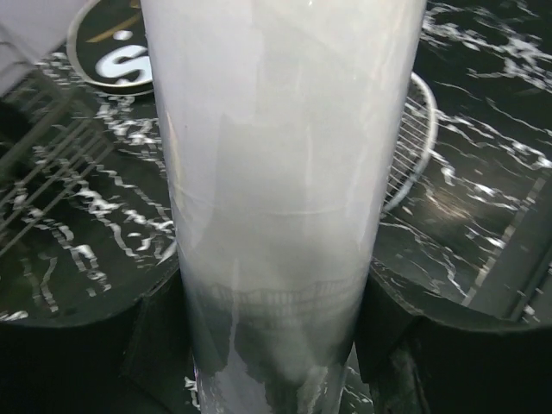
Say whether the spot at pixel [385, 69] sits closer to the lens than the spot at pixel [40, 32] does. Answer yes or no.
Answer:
Yes
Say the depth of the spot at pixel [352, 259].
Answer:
8.5 cm
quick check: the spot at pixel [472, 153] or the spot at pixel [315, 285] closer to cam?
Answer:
The spot at pixel [315, 285]
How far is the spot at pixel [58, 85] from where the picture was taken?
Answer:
51.9 cm
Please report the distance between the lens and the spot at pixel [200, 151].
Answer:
6.8 cm
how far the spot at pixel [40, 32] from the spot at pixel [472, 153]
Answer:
65.5 cm
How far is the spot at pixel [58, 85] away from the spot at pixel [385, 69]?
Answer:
60.5 cm
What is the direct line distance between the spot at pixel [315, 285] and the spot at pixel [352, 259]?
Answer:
1.2 cm
